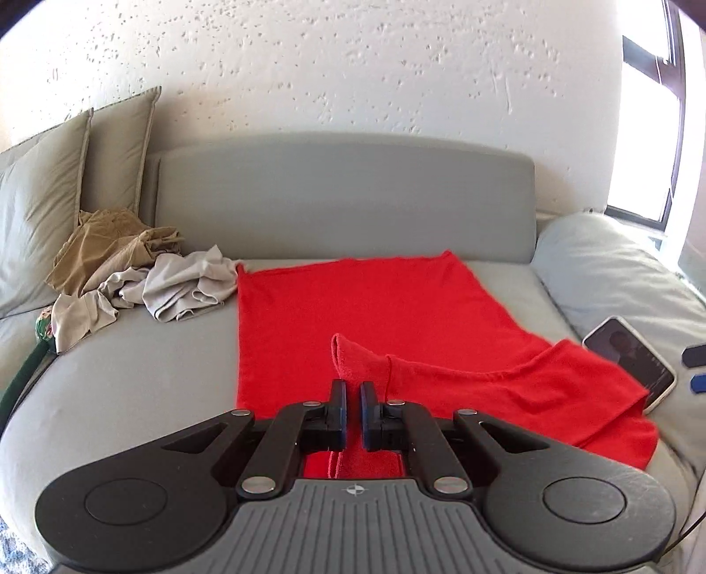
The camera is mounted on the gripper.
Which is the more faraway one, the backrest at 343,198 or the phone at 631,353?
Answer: The backrest.
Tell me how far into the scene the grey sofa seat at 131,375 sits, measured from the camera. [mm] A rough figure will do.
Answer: 314 mm.
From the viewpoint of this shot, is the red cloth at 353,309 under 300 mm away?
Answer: No.
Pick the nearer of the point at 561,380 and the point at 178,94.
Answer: The point at 561,380.
